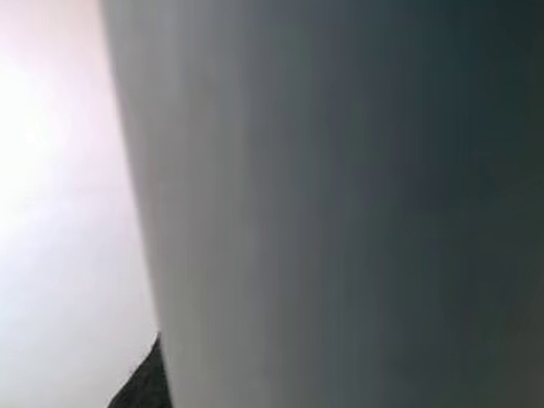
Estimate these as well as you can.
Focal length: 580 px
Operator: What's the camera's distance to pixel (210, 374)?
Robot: The depth is 0.055 m.
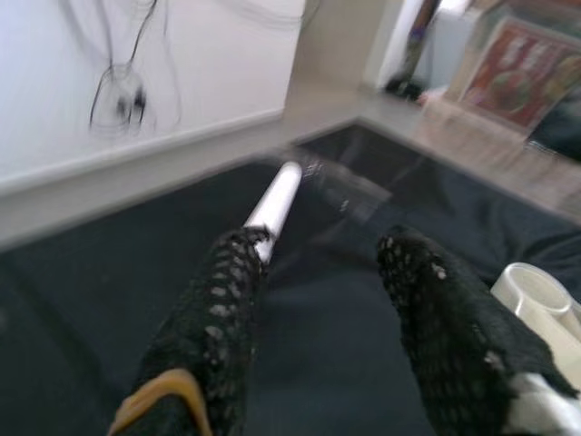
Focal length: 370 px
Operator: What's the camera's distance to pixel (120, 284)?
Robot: The depth is 0.299 m.
